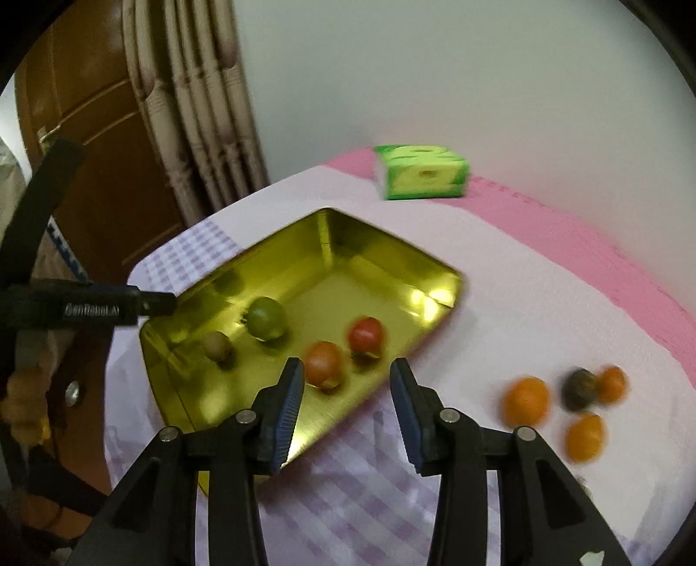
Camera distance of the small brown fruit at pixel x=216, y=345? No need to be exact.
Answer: approximately 0.20 m
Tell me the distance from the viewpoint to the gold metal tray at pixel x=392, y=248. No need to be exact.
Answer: approximately 0.24 m
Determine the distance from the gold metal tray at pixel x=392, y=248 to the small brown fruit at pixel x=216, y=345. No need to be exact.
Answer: approximately 0.18 m
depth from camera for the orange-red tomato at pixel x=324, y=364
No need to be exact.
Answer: approximately 0.17 m
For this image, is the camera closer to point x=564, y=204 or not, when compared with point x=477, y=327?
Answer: no
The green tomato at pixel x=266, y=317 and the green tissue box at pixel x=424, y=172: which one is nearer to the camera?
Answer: the green tomato
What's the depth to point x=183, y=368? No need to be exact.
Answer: approximately 0.21 m
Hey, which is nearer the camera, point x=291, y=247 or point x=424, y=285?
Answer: point x=424, y=285
